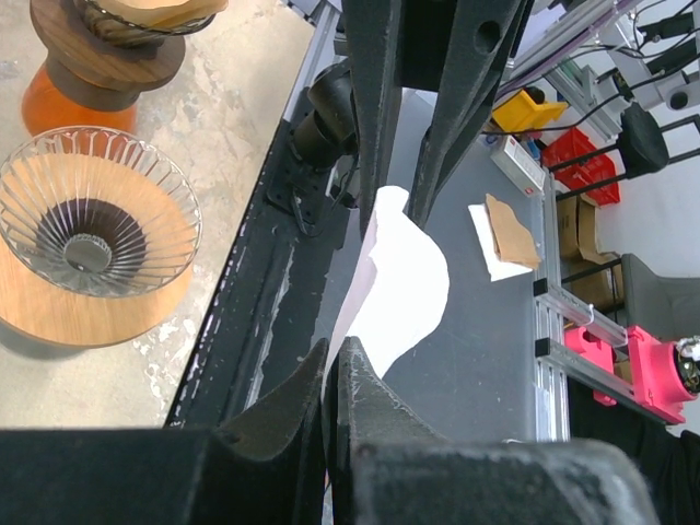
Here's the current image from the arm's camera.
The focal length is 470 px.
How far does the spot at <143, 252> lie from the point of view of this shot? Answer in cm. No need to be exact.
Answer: 29
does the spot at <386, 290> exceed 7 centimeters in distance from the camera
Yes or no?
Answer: Yes.
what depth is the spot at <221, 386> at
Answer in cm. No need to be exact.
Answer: 44
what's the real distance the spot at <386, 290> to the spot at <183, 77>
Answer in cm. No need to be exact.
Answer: 49
